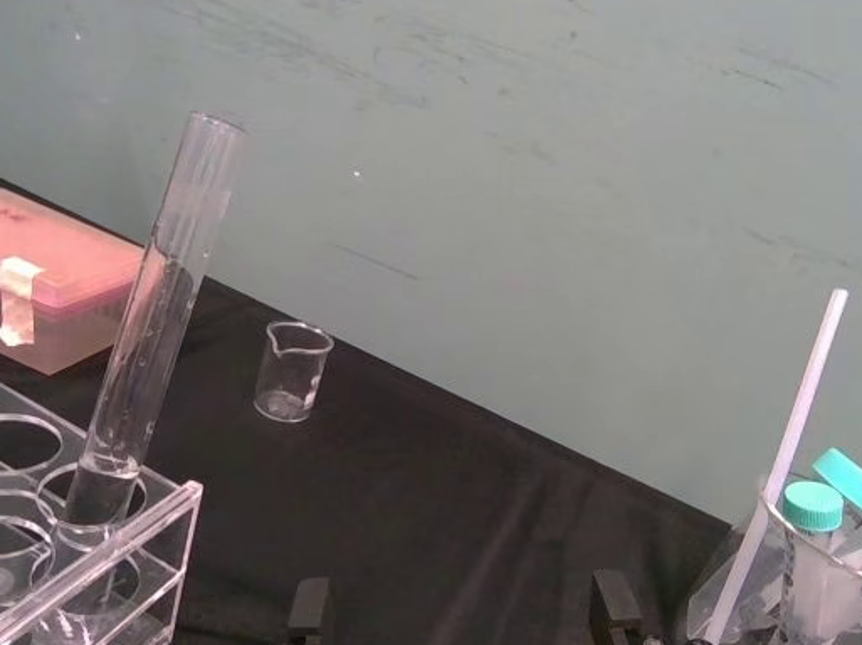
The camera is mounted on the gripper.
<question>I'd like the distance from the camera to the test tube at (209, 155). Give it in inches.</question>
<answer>The test tube at (209, 155) sits about 7.1 inches away.</answer>
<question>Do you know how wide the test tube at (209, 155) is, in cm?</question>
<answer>Around 1.7 centimetres across.</answer>
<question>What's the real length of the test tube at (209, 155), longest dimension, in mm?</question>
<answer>Somewhere around 128 millimetres.</answer>
